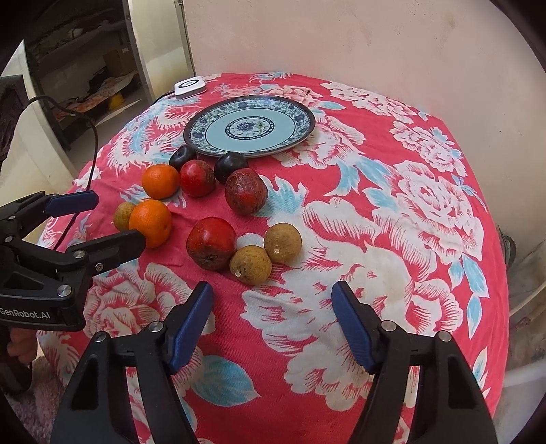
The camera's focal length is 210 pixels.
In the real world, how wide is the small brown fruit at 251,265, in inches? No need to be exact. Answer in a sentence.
The width of the small brown fruit at 251,265 is 1 inch.
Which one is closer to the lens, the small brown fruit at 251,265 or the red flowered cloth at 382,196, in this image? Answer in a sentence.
Of the small brown fruit at 251,265 and the red flowered cloth at 382,196, the camera is closer to the small brown fruit.
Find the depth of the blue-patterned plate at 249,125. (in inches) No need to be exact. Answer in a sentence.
The depth of the blue-patterned plate at 249,125 is 9 inches.
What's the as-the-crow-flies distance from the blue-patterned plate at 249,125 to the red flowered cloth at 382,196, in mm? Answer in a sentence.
The blue-patterned plate at 249,125 and the red flowered cloth at 382,196 are 165 millimeters apart.
